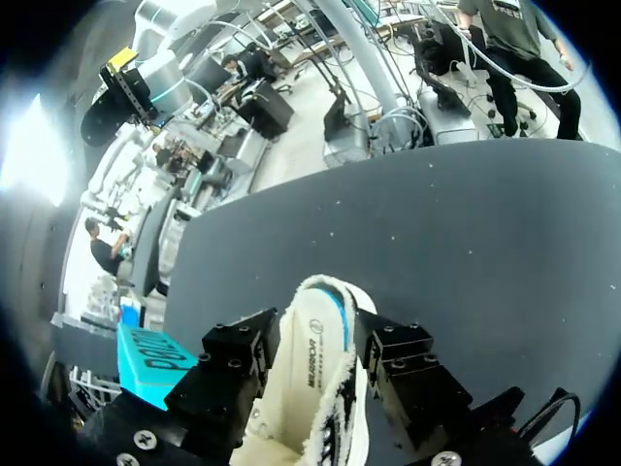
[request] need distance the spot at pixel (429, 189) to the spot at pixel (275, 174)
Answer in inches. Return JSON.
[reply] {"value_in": 66.3}
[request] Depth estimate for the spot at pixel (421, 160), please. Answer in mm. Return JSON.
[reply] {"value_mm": 214}
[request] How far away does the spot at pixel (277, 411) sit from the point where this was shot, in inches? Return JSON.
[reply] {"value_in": 5.0}
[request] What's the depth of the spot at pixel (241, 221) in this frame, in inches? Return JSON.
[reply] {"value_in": 14.8}
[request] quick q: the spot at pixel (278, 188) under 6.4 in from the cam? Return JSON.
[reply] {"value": false}
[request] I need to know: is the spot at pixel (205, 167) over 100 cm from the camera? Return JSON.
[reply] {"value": true}
